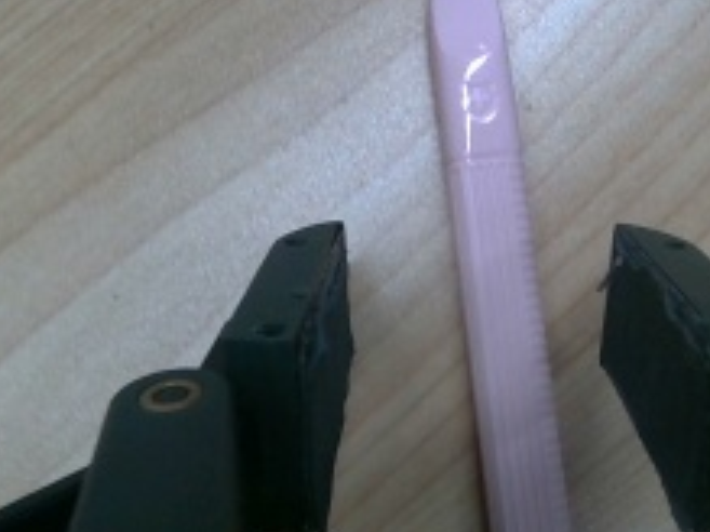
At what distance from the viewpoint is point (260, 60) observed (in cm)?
12.5

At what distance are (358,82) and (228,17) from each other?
0.082 ft

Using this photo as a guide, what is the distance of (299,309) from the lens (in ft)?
0.264

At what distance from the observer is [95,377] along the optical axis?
122mm

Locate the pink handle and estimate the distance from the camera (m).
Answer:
(471,111), 0.117 m

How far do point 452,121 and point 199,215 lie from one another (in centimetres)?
4.6

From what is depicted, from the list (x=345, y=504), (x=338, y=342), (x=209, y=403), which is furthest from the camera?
(x=345, y=504)

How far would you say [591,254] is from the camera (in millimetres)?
117

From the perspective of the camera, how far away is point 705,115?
4.66 inches

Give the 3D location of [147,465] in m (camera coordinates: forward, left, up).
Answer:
(0.064, 0.018, -0.018)

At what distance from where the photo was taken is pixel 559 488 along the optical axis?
0.359 feet

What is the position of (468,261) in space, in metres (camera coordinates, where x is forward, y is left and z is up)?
(0.117, -0.019, 0.001)

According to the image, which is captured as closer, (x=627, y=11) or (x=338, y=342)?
(x=338, y=342)

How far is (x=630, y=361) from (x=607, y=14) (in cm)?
6.6

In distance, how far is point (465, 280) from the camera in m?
0.117

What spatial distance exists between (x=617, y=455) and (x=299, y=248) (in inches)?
2.53

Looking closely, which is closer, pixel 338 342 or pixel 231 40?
pixel 338 342

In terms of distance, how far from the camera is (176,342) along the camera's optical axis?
0.121 m
